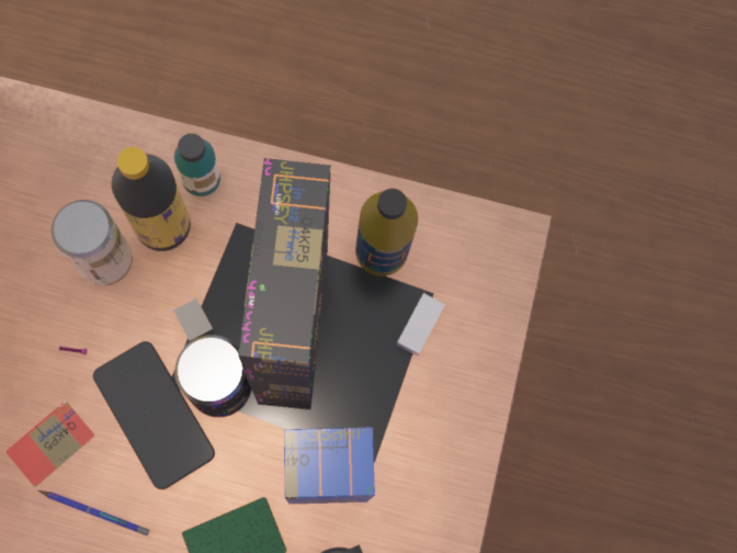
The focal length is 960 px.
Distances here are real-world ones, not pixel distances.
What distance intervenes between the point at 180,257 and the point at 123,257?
0.251 feet

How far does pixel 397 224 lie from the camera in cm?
100.9

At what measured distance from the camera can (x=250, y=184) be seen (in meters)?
1.167

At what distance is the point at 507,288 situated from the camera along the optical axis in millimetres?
1149

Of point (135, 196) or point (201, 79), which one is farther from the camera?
point (201, 79)

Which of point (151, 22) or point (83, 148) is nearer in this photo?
point (83, 148)

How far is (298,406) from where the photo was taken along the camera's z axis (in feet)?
3.526

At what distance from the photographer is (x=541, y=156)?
185.5cm

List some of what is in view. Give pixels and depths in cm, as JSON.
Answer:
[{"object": "can", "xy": [92, 241], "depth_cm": 101.1}, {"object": "box", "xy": [286, 283], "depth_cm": 83.2}, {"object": "bottle", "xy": [385, 232], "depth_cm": 101.5}]

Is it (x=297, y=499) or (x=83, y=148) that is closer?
(x=297, y=499)

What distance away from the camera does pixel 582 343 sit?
1.758 meters

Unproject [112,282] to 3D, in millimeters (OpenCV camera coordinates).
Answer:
(-300, 7, 1114)

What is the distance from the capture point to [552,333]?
1.761 m

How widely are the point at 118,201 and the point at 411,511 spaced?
18.44 inches

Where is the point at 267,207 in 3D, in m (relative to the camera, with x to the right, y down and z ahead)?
(-0.090, -0.061, 0.849)

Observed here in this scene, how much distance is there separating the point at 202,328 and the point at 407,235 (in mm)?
263

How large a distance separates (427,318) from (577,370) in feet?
2.331

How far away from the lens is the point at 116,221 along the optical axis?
1.146 m
